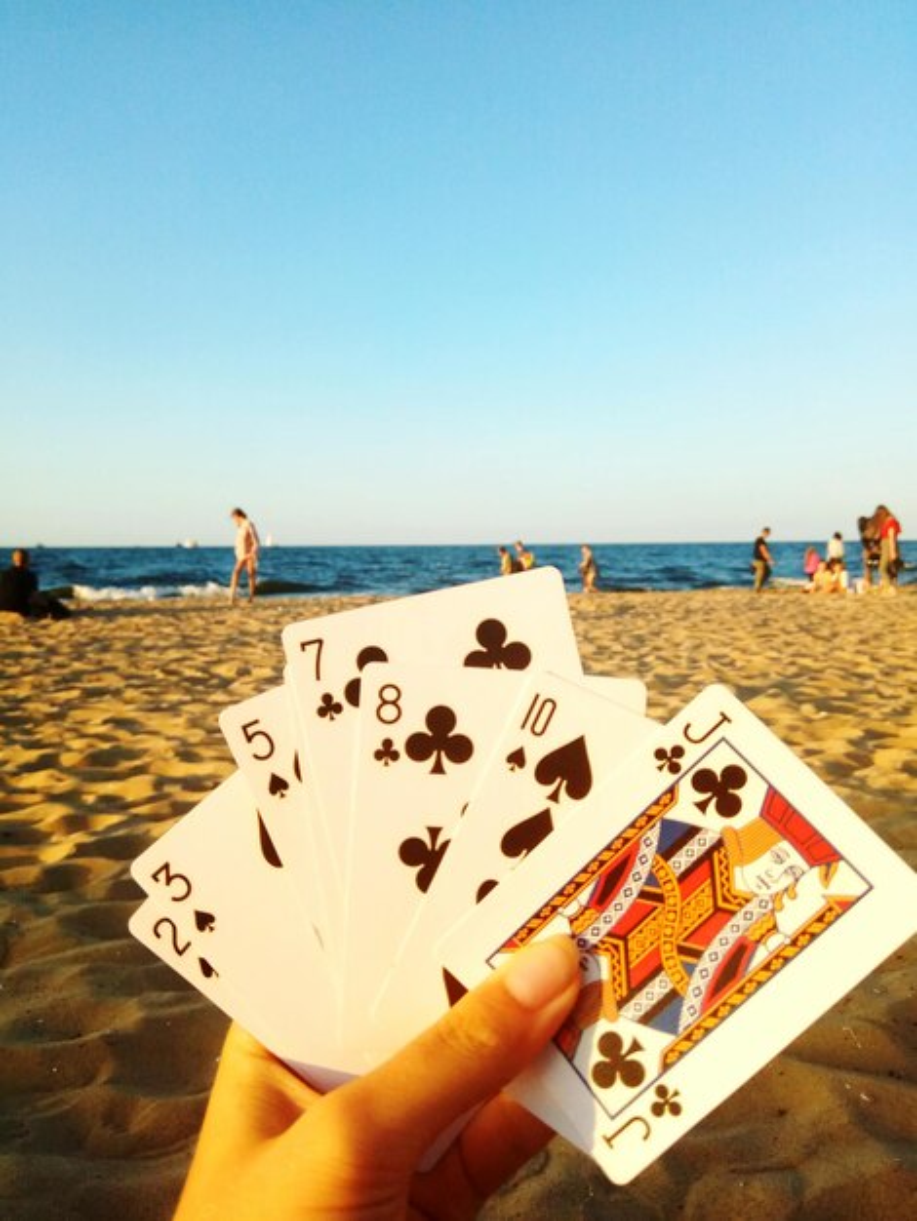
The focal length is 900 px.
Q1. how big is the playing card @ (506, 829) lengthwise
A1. Probably 8.8 cm.

